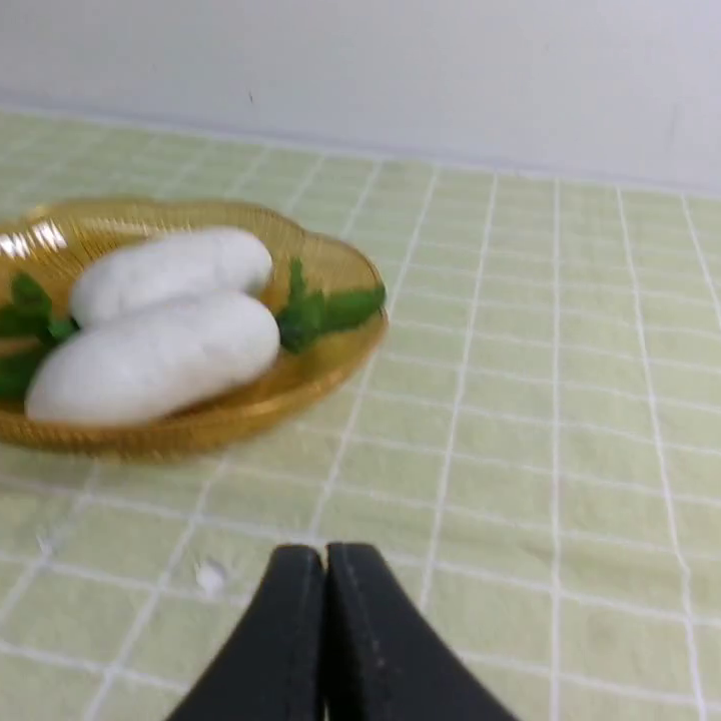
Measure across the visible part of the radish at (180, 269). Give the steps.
True size: about 11.4 cm
Endpoints: (71, 292), (269, 252)
Size in pixels = sqrt((269 - 71)^2 + (292 - 252)^2) = 202 px
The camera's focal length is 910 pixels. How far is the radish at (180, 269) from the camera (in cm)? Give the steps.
Distance = focal length * true size / size in pixels = 910 * 11.4 / 202 = 51.4 cm
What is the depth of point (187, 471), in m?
0.40
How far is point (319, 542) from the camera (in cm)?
36.6
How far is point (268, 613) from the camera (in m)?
0.10
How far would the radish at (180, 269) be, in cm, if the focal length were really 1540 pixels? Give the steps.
Distance = focal length * true size / size in pixels = 1540 * 11.4 / 202 = 86.9 cm
